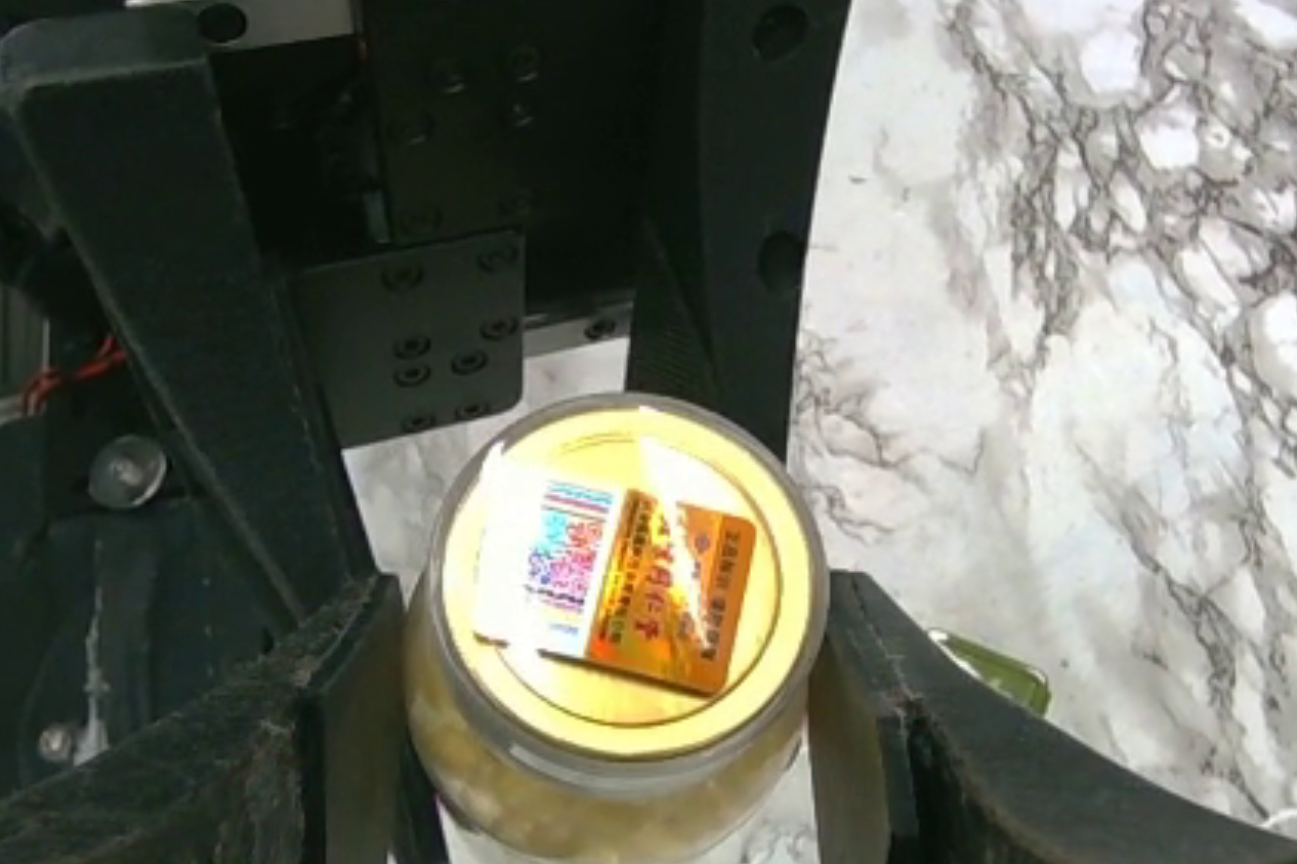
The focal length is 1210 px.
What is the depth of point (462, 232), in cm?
18.2
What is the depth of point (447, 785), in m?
0.13
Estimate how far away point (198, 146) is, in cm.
13.6
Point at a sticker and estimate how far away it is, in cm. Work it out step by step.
Pixel: (613, 576)
Opposite edges: (484, 544), (740, 609)
Size in pixels = √((740 − 484)² + (609 − 544)²) = 264 px
Real size ≈ 2.6 cm
Distance from the camera = focal length × real size / size in pixels = 1210 × 2.6 / 264 = 11.9 cm
